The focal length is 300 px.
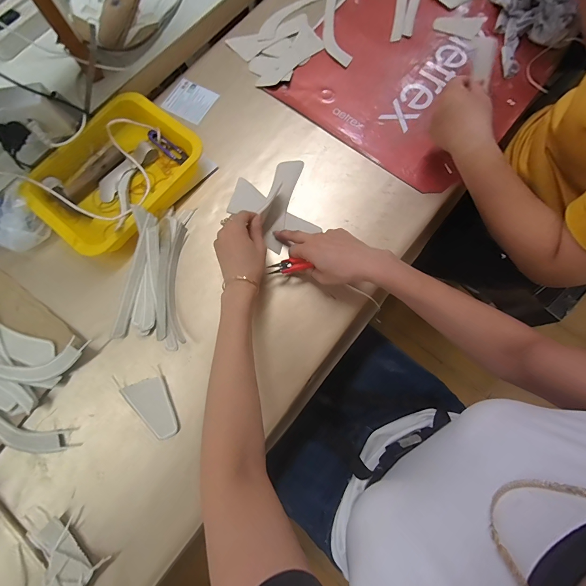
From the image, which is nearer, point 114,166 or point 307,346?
point 307,346

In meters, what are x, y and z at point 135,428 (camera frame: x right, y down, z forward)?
(-0.219, 0.188, 0.417)

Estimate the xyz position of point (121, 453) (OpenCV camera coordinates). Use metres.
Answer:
(-0.235, 0.220, 0.412)

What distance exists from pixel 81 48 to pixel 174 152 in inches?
7.47

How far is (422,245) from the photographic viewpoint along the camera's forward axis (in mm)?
478

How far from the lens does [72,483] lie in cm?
40.3

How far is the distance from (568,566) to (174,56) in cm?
77.8

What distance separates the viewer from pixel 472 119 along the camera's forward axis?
0.39 m

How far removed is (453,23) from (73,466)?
3.122 ft

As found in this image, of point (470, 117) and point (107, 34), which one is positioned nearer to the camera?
point (470, 117)

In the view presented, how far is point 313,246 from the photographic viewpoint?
404 millimetres

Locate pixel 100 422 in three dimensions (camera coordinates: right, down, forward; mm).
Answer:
(-271, 181, 422)

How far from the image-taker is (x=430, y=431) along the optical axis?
1.406 feet

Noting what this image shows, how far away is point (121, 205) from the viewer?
494 millimetres

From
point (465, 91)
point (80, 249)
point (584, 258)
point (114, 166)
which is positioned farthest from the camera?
point (114, 166)

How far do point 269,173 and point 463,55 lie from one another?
40.3 centimetres

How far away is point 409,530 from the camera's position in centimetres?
20.5

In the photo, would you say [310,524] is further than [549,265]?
Yes

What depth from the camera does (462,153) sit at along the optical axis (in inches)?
15.92

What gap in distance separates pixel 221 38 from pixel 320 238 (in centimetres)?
47.0

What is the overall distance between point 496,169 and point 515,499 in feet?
1.19

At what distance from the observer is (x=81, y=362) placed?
1.442 ft

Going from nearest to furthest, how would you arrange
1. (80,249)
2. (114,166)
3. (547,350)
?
(547,350) → (80,249) → (114,166)
